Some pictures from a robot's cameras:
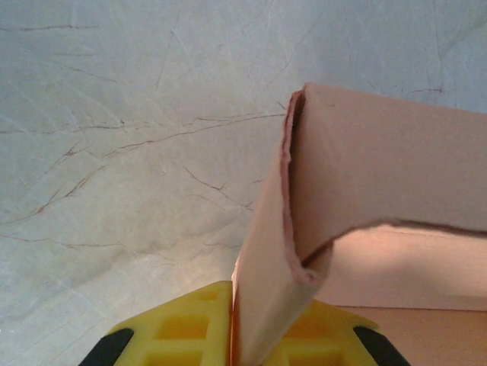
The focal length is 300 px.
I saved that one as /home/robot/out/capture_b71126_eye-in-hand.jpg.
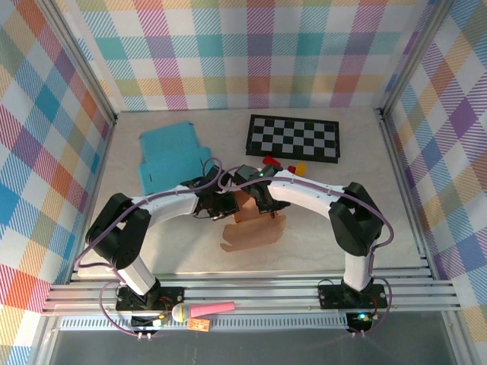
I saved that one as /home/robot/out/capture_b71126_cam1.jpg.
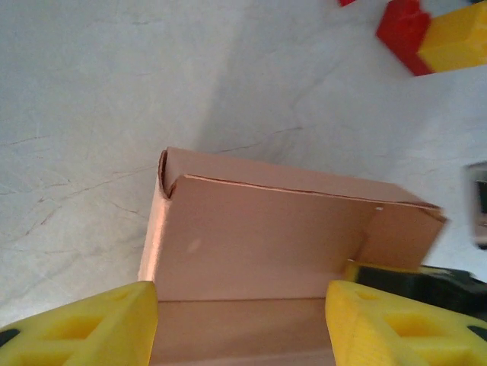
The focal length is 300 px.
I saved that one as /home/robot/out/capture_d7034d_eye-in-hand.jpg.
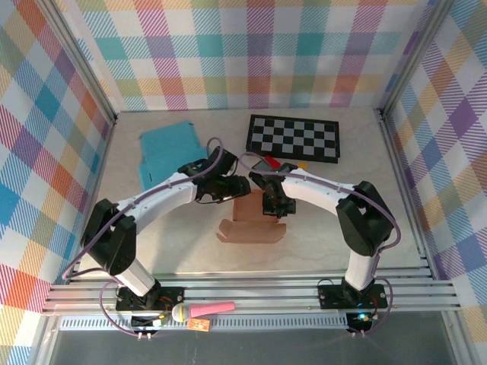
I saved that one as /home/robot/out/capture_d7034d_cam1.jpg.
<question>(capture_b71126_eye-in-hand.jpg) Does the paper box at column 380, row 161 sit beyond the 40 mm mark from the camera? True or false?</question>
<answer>True</answer>
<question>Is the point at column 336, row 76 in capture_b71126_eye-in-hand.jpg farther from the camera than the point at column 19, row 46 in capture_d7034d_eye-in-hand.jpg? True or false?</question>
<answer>False</answer>
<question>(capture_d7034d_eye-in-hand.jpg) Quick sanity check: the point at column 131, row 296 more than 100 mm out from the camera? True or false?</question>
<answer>False</answer>
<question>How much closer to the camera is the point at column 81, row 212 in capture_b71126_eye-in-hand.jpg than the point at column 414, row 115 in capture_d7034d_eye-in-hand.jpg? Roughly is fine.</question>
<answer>192 mm</answer>
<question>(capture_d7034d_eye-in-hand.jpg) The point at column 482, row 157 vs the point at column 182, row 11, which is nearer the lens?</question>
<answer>The point at column 182, row 11</answer>
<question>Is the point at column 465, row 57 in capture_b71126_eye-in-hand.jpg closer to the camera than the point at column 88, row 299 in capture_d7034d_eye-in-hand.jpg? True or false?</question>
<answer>False</answer>
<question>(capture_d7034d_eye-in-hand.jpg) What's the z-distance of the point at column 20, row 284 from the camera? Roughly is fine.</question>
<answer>159 mm</answer>
